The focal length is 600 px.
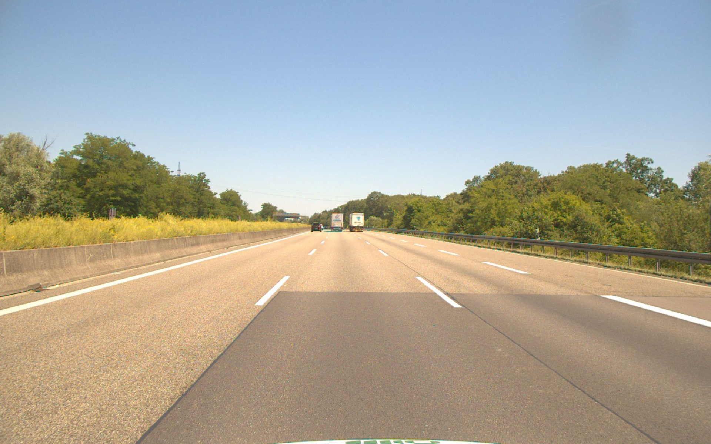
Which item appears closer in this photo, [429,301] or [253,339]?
[253,339]

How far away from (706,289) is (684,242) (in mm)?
7283

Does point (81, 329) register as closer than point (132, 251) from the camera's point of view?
Yes

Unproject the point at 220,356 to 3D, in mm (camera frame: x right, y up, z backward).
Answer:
(-1603, -1496, -6817)

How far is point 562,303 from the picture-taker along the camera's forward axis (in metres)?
11.9

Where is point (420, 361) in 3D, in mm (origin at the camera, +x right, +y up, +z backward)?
(659, -1520, -6669)

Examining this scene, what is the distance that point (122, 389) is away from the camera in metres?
5.42

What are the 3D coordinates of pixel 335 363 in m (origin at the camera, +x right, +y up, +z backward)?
(-0.28, -1.52, -6.55)

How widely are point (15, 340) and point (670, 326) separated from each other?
930 cm

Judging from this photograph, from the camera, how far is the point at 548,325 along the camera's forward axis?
9129 mm

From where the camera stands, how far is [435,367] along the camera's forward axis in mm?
6412

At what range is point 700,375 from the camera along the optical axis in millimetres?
6126

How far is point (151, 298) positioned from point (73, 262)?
491 centimetres

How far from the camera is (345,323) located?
910 cm

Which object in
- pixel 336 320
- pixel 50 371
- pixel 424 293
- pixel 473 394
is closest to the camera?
pixel 473 394

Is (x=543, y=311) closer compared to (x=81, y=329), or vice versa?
(x=81, y=329)

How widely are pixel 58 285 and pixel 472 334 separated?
1044cm

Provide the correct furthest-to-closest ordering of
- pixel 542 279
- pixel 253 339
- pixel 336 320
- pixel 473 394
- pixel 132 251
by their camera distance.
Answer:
pixel 132 251
pixel 542 279
pixel 336 320
pixel 253 339
pixel 473 394

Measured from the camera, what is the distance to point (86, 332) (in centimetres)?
824

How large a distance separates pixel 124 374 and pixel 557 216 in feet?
132

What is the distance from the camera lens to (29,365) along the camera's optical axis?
6256 millimetres

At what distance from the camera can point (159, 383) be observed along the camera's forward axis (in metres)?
5.66

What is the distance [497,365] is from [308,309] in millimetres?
4645
